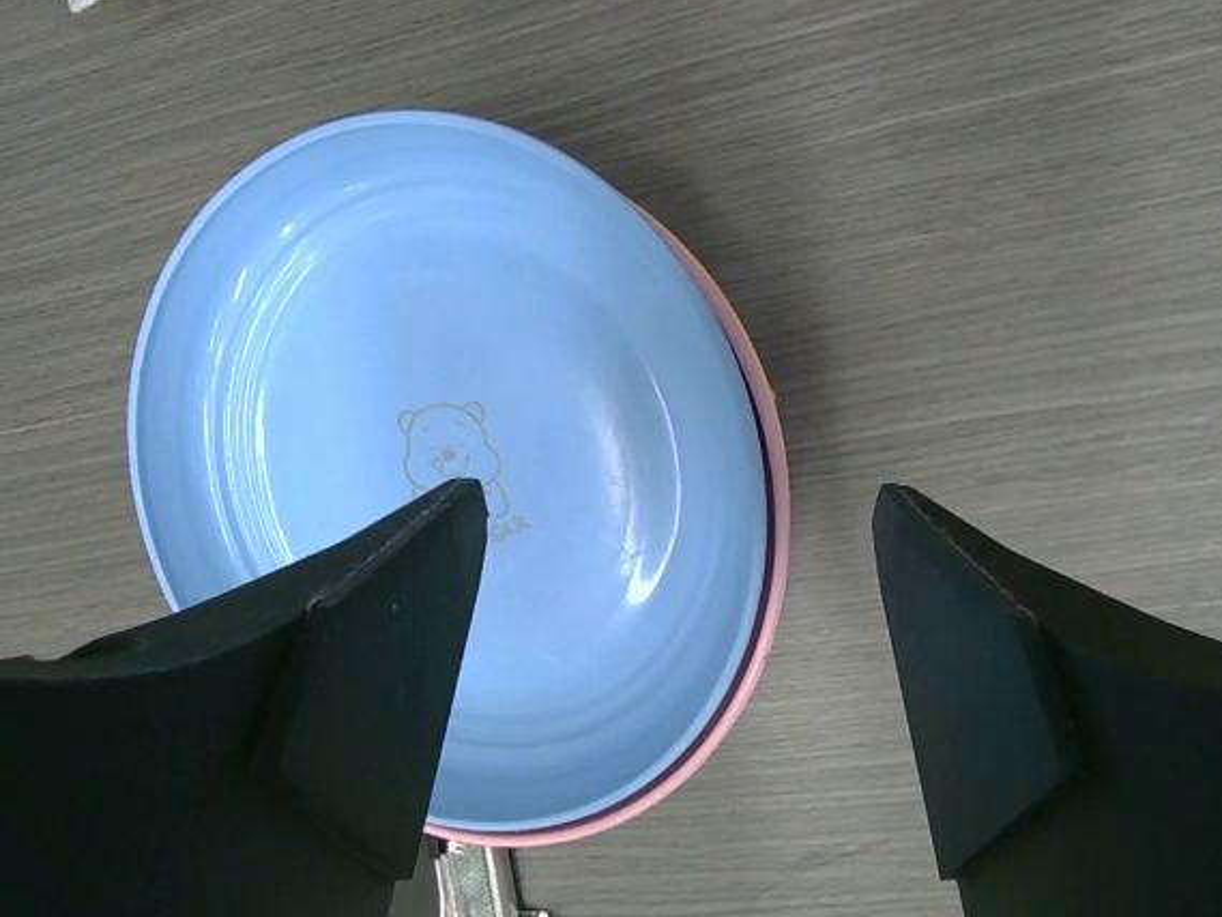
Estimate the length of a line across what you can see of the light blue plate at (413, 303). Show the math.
Actual size ≈ 19.3 cm
Edges: (190, 228), (731, 679)
Size in pixels = √((731 − 190)² + (679 − 228)²) = 704 px
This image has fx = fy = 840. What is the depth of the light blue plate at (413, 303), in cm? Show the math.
Distance from the camera = focal length × actual size ÷ size in pixels = 840 × 19.3 ÷ 704 = 23.0 cm
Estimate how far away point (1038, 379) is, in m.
0.24
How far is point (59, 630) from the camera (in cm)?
32.6
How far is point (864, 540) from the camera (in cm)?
25.8
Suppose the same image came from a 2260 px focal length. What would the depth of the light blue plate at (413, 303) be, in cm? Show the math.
Distance from the camera = focal length × actual size ÷ size in pixels = 2260 × 19.3 ÷ 704 = 62.0 cm
